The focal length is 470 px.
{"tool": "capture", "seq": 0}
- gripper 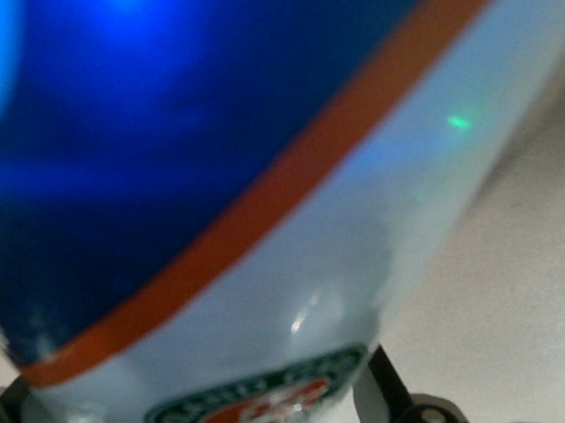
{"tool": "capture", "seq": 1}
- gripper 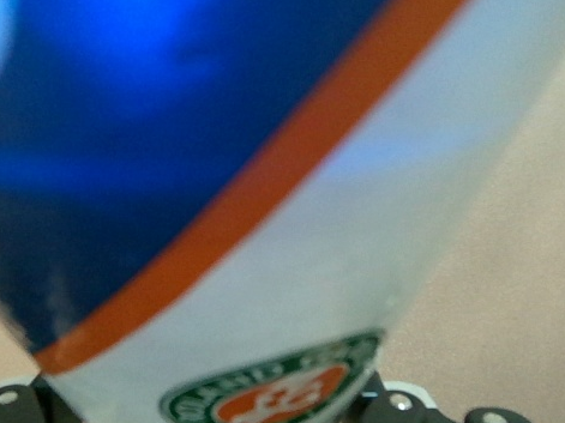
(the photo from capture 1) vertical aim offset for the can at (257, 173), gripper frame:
up: 7.0 cm
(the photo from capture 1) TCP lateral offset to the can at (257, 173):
right: 1.3 cm
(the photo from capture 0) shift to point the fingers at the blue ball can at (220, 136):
right: 0.3 cm, up: 7.9 cm
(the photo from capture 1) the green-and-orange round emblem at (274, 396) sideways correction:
right: 1.7 cm
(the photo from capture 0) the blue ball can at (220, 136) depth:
12.2 cm
